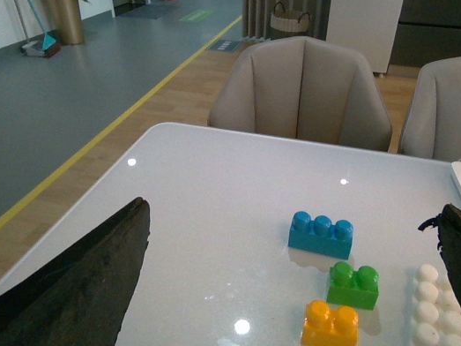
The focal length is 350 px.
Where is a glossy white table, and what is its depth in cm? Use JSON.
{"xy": [199, 214], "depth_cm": 61.6}
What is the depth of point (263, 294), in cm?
48.2
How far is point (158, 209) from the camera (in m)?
0.625
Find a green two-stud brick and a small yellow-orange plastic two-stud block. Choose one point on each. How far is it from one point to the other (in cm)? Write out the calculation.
Green two-stud brick: pixel (354, 284), depth ≈ 44.7 cm
Small yellow-orange plastic two-stud block: pixel (330, 324), depth ≈ 39.2 cm
Gap across the image ≈ 4.7 cm
Depth gap = 44.7 - 39.2 = 5.5 cm
Total distance = sqrt(gap across the image^2 + depth gap^2) = sqrt(4.7^2 + 5.5^2) = 7.2 cm
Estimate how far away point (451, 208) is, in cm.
9.5
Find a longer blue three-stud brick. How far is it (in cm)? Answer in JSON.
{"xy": [321, 233], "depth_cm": 51.6}
